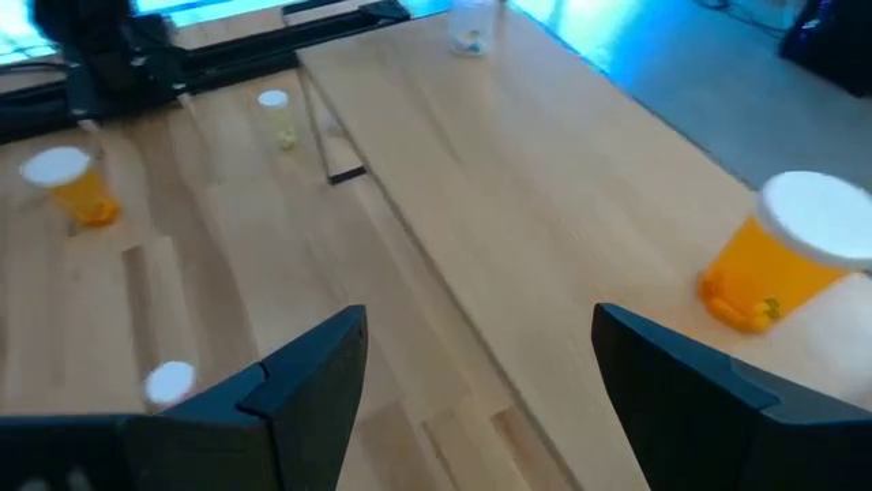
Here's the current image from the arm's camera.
The remaining forward travel before the fingers are even with the white cap is 63 mm.
For the TCP to aim directly at the white cap, the required in-plane correction is 132 mm right and 8 mm up.
